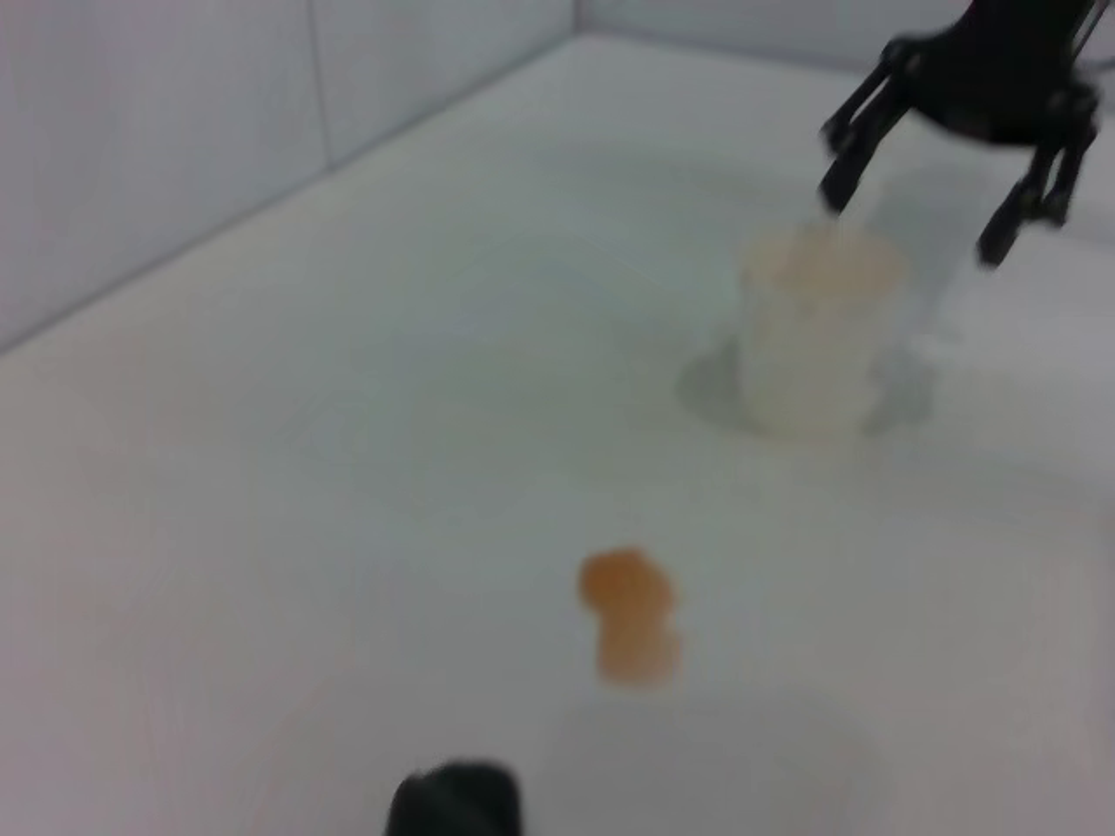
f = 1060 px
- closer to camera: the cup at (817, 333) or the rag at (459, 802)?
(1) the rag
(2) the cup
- 1
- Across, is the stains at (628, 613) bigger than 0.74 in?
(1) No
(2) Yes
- 2
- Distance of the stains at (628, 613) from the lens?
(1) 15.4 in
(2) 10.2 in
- 1
